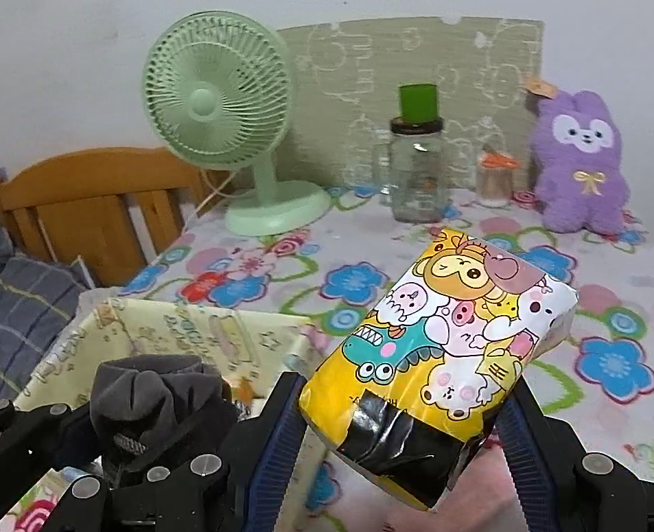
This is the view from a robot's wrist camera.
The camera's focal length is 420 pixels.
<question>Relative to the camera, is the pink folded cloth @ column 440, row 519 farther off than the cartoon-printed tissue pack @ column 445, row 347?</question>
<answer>Yes</answer>
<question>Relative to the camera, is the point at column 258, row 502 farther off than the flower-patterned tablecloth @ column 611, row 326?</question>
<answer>No</answer>
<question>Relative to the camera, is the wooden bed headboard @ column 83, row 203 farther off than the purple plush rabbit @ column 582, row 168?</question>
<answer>Yes</answer>
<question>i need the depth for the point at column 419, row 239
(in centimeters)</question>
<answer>53.7 cm</answer>
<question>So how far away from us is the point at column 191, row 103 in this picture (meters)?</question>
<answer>0.476 m</answer>
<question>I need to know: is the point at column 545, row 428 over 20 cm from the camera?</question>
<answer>No</answer>
